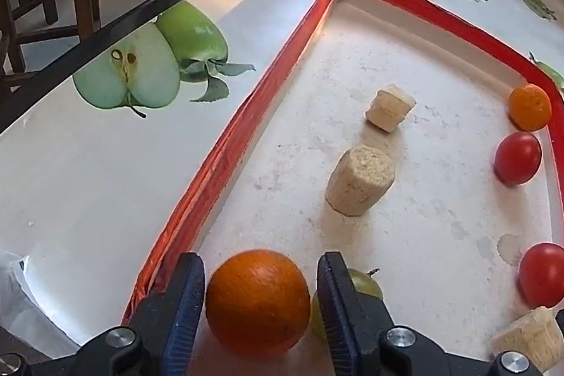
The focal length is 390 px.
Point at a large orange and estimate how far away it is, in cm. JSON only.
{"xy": [257, 302], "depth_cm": 9.6}
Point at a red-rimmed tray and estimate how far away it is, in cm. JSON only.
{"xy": [229, 153], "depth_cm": 15.2}
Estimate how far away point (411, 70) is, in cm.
25.2
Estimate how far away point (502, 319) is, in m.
0.16
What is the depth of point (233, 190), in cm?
17.0
